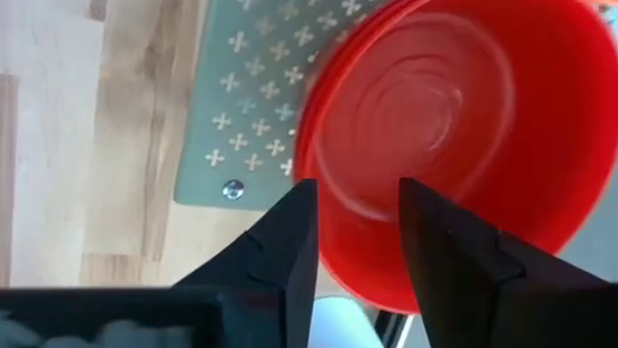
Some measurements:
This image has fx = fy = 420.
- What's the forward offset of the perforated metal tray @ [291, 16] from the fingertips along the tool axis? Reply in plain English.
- About 74 mm along the axis.
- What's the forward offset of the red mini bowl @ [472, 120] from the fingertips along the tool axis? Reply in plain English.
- About 83 mm along the axis.
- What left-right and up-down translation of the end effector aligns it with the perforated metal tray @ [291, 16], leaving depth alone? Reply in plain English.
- 25 mm to the left and 40 mm up in the end effector's frame.
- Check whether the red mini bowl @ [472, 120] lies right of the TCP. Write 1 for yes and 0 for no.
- 1
